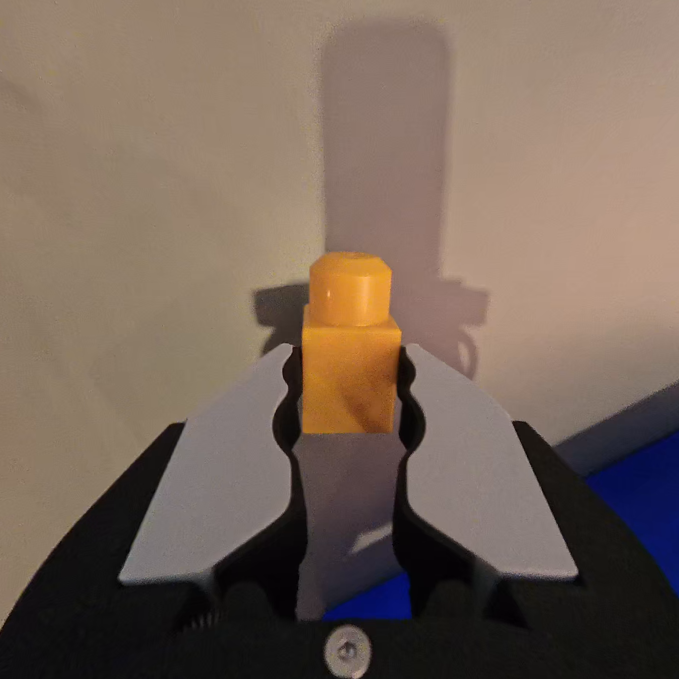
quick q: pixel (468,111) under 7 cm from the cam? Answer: No
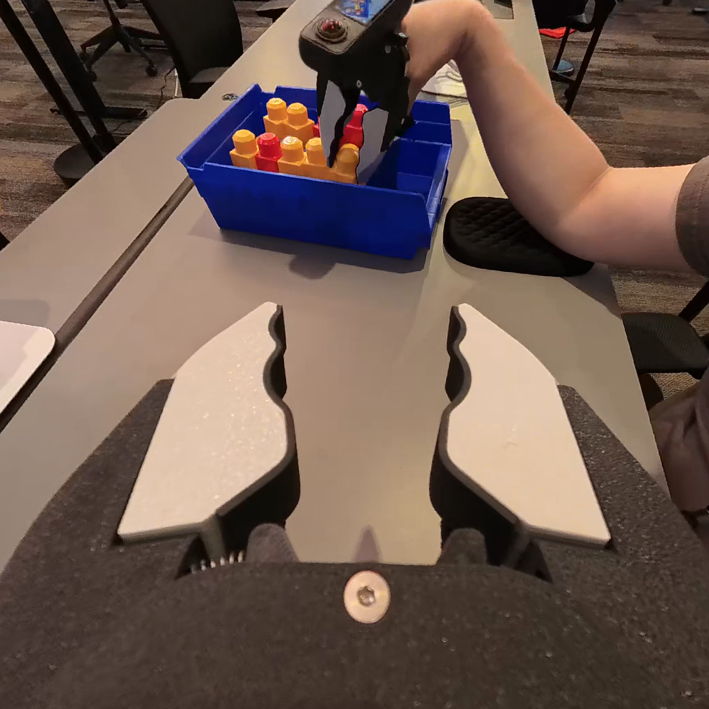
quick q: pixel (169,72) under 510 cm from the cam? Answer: Yes
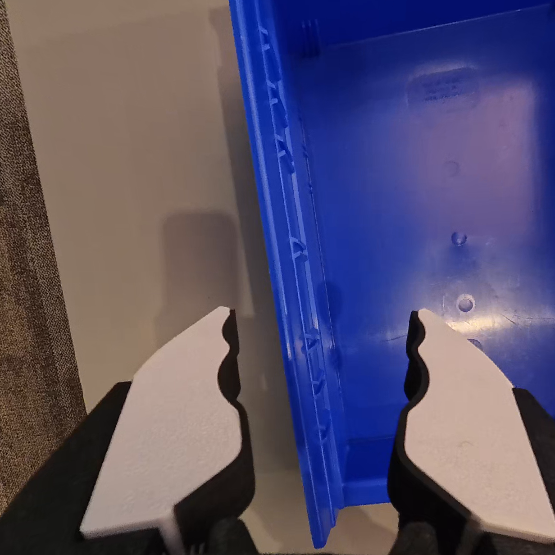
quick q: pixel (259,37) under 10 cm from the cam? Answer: No
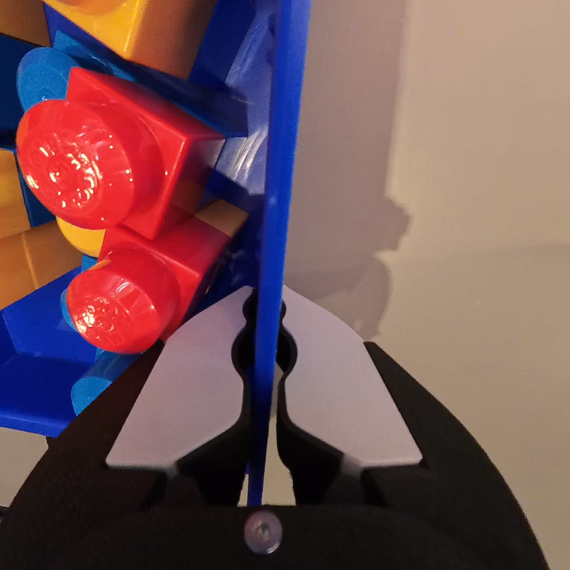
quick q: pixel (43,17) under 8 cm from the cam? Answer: No
